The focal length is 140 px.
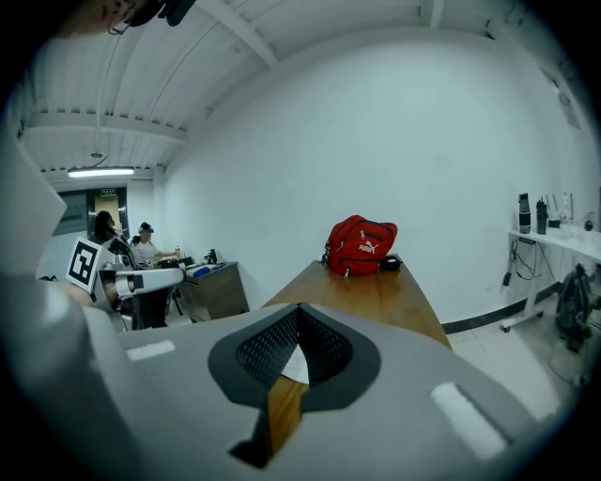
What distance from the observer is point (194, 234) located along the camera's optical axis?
1.821 meters

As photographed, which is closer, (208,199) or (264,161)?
(264,161)

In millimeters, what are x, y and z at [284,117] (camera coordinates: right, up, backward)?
(-145, 999, -970)

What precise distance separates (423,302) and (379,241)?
1.186ft

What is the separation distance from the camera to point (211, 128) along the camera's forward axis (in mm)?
1364

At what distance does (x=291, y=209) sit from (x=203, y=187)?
1.352 m

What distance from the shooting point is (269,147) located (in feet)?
3.536

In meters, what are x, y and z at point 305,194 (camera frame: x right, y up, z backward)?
(0.030, 0.319, -1.021)

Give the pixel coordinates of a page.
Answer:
[294,366]

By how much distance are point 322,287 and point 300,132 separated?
108.6 cm

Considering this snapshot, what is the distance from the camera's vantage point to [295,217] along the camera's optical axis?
3.573ft

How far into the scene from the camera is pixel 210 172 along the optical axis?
1458 millimetres

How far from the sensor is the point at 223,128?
1275mm

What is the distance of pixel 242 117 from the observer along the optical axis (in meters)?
1.140

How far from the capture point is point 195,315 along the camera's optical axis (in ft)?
4.518

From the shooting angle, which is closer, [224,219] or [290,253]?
[290,253]

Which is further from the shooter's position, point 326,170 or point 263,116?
point 263,116

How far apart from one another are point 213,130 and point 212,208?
3.286ft
